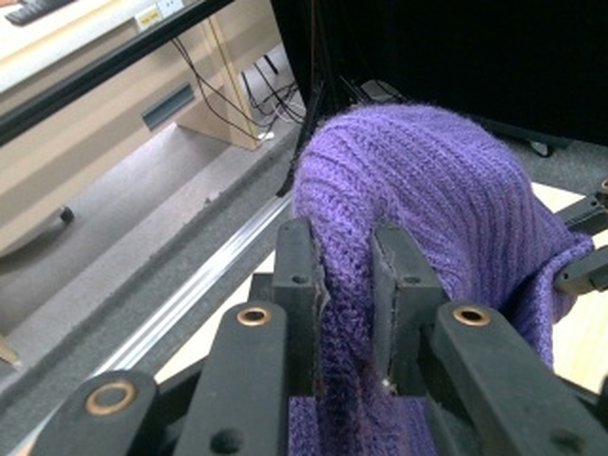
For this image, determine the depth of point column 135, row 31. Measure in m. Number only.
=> 1.194
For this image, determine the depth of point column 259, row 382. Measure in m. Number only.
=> 0.056
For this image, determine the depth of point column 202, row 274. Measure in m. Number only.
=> 1.347
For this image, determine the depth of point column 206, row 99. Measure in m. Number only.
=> 1.604
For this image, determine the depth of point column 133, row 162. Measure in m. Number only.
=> 1.893
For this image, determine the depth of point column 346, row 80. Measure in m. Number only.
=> 1.405
